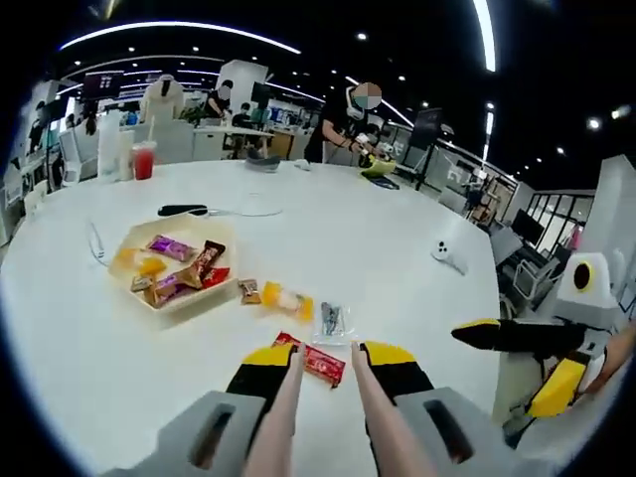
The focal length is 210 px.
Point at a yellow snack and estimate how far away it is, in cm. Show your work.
Location: (274, 297)
Edges: (262, 290), (312, 310)
Size in pixels = sqrt((312 - 262)^2 + (310 - 290)^2) = 54 px
Real size: about 7.0 cm
Distance = focal length * real size / size in pixels = 210 * 7.0 / 54 = 27.2 cm
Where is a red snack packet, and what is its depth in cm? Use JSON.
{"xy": [321, 365], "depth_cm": 19.9}
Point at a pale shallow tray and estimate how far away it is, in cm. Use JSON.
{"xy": [191, 229], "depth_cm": 32.2}
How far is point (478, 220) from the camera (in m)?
3.957
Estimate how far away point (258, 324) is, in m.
0.235
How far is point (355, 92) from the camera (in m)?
1.220
